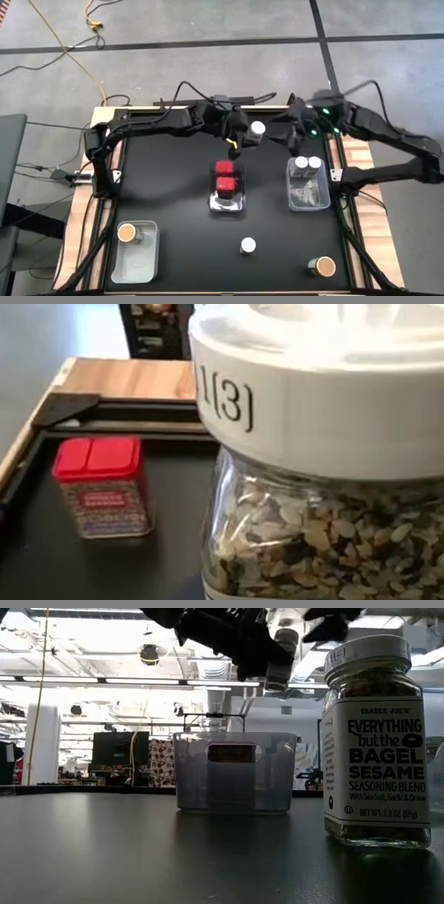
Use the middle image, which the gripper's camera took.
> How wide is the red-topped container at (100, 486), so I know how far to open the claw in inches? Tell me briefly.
Around 2.7 inches across.
